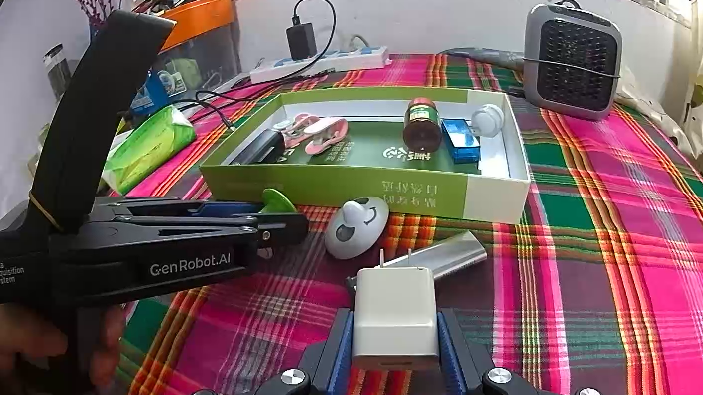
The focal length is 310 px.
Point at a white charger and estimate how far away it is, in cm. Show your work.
Position in the image: (395, 332)
Opposite edges: (354, 318), (436, 318)
Span in the image = 436 - 354 = 82 px
Real span ≈ 3.1 cm
Depth = focal length * real span / span in the image = 310 * 3.1 / 82 = 11.7 cm
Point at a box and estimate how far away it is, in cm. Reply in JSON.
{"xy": [323, 179], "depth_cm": 18.9}
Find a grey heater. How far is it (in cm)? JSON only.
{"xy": [572, 47], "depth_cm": 23.9}
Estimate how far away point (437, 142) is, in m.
0.237
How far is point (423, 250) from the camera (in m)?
0.165
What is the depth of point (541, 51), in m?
0.258
